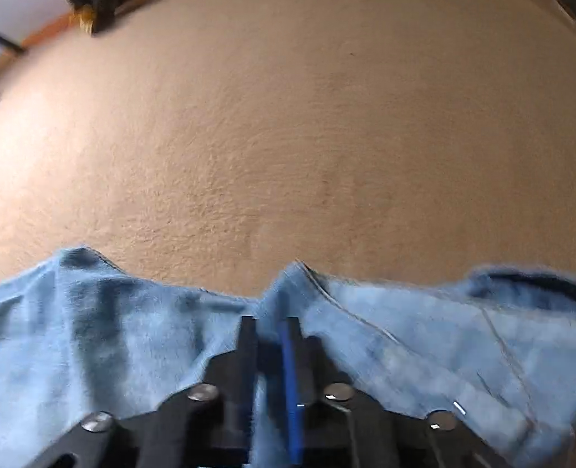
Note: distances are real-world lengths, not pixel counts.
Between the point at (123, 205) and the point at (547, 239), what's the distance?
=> Looks like 0.253 m.
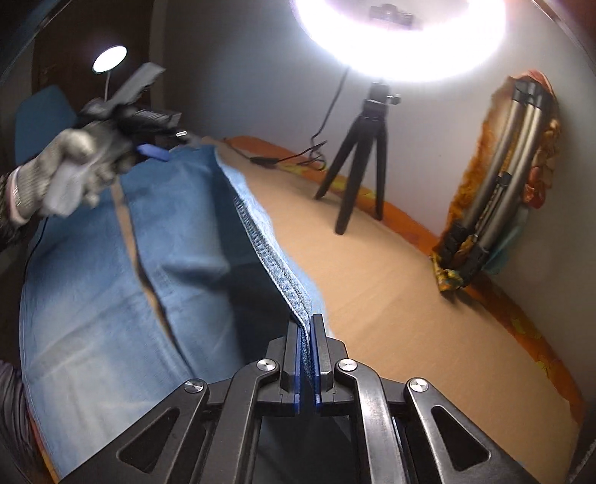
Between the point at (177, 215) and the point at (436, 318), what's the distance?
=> Looks like 0.358 m.
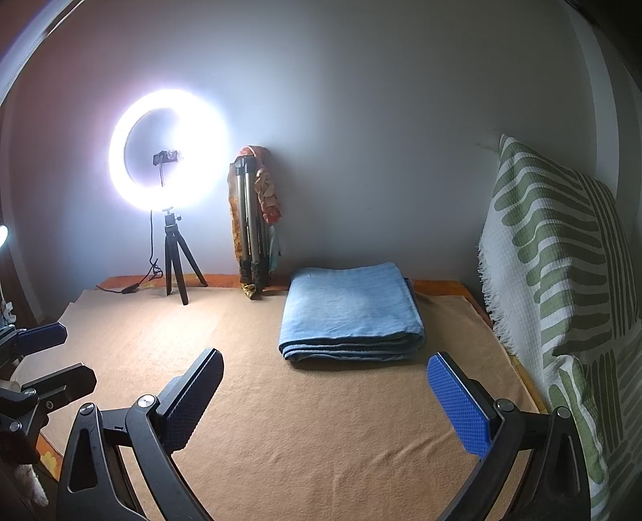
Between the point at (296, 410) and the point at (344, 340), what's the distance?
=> Looks like 0.125 m.
